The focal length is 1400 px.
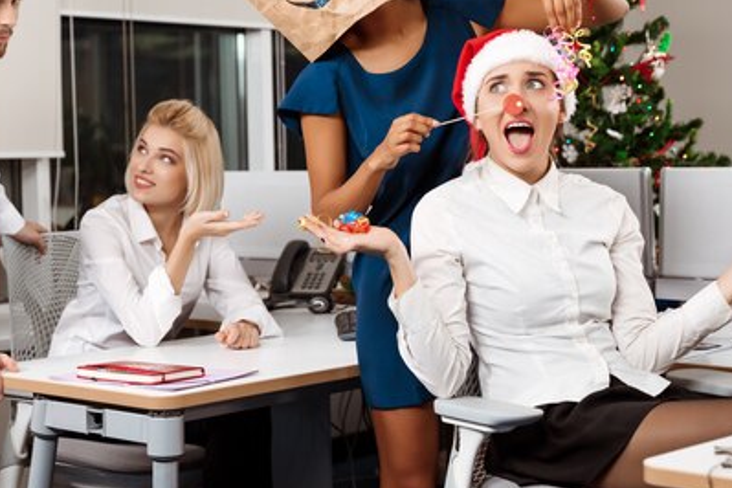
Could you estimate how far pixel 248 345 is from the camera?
3167mm

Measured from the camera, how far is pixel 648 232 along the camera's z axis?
3.43 m

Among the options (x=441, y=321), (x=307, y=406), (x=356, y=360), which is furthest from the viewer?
(x=307, y=406)

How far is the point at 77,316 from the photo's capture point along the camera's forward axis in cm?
330

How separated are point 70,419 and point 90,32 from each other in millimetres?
2156

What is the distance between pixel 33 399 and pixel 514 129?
1071mm

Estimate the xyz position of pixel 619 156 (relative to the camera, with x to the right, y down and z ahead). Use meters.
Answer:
(1.02, -0.35, 5.66)

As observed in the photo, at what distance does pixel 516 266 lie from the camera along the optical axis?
253 centimetres

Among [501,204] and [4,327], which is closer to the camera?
[501,204]

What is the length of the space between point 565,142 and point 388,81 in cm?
318

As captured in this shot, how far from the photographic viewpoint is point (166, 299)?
125 inches

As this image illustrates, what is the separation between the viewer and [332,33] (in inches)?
101

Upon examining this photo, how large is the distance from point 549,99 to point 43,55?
214 centimetres

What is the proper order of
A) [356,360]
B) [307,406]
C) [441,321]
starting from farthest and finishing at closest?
1. [307,406]
2. [356,360]
3. [441,321]

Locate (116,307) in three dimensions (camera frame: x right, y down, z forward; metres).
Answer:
(-0.57, 0.14, 3.18)

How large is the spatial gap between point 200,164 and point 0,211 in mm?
483

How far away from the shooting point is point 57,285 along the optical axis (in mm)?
3353

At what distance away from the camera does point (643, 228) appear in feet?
11.2

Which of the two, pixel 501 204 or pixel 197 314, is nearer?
pixel 501 204

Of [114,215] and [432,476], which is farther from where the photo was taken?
[114,215]

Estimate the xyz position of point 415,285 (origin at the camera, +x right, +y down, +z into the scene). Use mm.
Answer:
(84, 70, 2386)

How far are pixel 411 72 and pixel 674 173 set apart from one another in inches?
42.2

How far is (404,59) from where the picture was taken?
2654 millimetres
